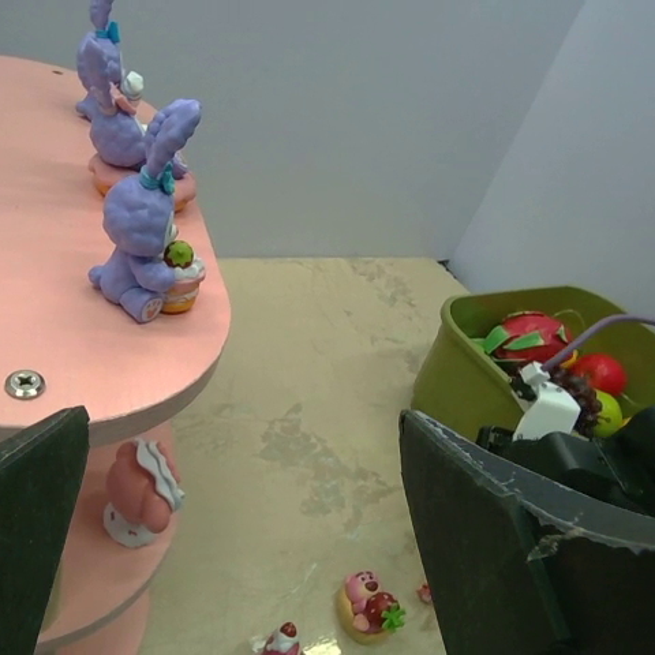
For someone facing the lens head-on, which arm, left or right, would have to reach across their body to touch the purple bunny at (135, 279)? left
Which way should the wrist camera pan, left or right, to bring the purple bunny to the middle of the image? left
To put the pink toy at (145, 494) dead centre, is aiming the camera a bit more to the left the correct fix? yes
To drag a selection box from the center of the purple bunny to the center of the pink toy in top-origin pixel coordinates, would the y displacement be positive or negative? positive
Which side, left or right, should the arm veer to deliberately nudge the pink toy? left
